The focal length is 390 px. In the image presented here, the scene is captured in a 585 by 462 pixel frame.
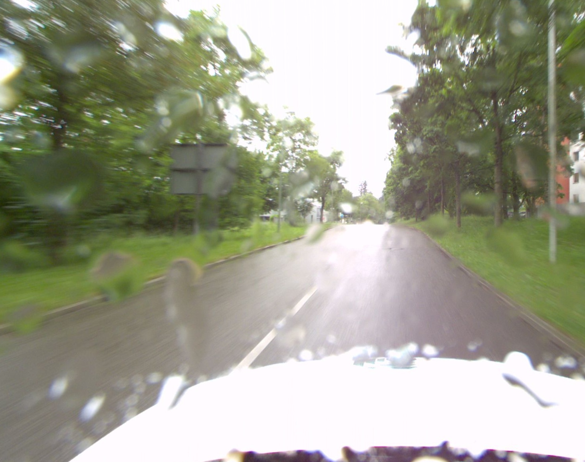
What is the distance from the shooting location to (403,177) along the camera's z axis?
40.4 m

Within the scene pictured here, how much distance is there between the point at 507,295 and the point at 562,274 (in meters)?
1.85

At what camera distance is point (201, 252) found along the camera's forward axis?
45.7ft

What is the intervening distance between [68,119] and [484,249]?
13.2 m

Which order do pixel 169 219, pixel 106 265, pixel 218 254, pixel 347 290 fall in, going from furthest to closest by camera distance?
1. pixel 169 219
2. pixel 218 254
3. pixel 106 265
4. pixel 347 290

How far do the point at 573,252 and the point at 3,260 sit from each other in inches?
579

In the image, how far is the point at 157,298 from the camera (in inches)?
303

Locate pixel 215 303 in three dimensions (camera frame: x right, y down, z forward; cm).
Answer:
(-115, 116, 685)

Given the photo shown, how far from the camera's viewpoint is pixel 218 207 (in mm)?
22473

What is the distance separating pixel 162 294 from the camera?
801 centimetres

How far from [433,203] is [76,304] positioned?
1607 inches

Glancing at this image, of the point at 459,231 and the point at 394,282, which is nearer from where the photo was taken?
the point at 394,282

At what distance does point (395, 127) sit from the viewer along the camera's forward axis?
2243 centimetres

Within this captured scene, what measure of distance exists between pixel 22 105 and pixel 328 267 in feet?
32.5

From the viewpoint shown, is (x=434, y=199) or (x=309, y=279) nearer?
(x=309, y=279)

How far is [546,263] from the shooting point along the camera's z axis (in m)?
7.50

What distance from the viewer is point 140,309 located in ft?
22.2

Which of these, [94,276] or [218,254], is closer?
[94,276]

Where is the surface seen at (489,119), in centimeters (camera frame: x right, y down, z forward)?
(776, -433, 1380)

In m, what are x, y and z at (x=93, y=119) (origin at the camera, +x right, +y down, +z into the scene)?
(-5.66, -3.30, 12.97)

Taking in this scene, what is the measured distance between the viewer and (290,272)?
9992 millimetres

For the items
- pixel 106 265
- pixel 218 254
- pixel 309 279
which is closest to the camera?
pixel 309 279

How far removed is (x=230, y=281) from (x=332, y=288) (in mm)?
2588
